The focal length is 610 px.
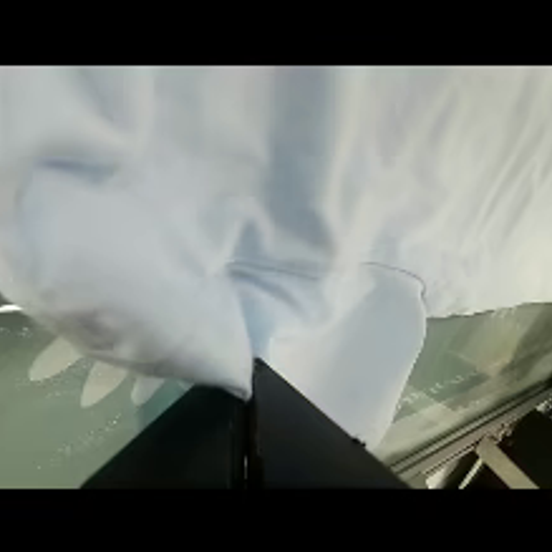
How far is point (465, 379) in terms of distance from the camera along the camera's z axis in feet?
1.46

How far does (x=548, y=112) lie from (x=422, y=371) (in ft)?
0.53

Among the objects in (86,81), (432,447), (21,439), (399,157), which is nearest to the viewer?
(86,81)

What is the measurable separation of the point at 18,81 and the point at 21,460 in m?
0.11

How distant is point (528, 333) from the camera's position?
0.50 m

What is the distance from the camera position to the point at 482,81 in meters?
0.23

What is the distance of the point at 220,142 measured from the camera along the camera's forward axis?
158 mm

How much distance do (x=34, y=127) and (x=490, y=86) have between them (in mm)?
185

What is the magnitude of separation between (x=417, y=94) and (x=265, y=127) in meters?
0.07

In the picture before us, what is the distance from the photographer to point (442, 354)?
379mm

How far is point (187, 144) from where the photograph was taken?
151 mm

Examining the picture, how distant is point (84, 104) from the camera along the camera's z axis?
0.403ft

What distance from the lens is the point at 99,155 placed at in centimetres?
13.1

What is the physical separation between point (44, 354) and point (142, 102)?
7.0cm

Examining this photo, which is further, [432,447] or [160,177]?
[432,447]

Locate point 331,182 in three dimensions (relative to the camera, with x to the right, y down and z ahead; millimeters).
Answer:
(18, -30, 194)

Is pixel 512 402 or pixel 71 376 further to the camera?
pixel 512 402

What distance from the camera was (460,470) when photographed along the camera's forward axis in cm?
62.2

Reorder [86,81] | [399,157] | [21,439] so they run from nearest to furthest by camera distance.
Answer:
[86,81]
[21,439]
[399,157]

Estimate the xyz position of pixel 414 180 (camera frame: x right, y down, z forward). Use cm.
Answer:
(5.4, -3.7, 23.9)

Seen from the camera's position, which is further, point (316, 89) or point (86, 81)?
point (316, 89)

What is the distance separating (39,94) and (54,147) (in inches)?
0.44

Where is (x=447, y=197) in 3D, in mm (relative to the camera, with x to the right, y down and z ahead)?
(74, -34, 264)
